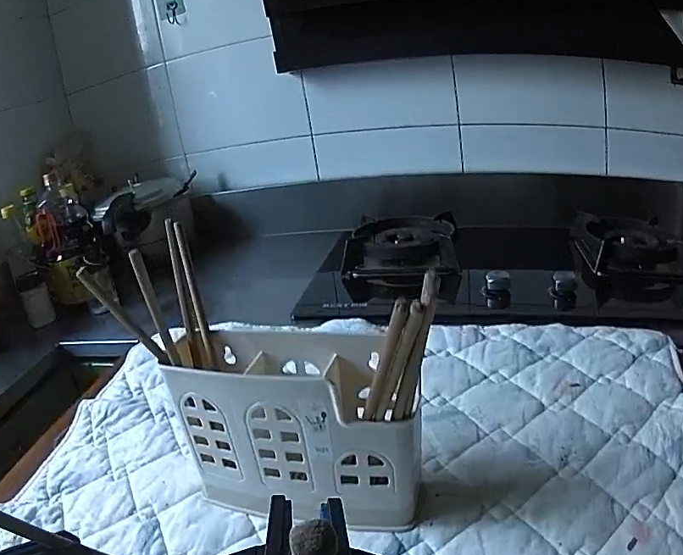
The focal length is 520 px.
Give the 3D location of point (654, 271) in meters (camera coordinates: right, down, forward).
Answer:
(0.532, -0.035, 0.778)

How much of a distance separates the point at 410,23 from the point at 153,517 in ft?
3.153

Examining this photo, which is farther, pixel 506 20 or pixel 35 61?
pixel 35 61

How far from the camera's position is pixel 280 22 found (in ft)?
3.291

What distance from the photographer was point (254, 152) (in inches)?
47.13

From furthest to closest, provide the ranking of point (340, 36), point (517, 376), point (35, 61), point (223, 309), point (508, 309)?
point (35, 61) > point (340, 36) > point (223, 309) > point (508, 309) > point (517, 376)

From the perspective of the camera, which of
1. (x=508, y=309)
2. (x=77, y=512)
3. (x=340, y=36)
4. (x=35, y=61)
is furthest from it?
(x=35, y=61)

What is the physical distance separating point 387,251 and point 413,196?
29.0cm

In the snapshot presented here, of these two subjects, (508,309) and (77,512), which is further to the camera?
(508,309)

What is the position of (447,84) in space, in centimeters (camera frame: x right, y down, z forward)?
(22.7, -41.7, 104.6)

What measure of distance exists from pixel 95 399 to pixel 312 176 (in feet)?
2.471

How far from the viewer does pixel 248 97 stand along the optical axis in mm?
1146

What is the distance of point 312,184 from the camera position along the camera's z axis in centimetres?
117.2

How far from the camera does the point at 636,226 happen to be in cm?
89.0

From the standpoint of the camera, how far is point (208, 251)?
1.186 m

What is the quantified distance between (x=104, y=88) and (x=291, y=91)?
0.501 meters

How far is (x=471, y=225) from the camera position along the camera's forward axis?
3.693 feet

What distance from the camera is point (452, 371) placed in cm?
56.3

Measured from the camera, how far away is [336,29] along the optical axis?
3.246ft

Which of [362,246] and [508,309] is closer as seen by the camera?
[508,309]

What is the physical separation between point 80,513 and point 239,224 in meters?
0.898

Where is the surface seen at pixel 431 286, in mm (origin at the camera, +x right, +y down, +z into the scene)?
(42, 4, 245)

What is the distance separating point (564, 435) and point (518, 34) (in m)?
0.801
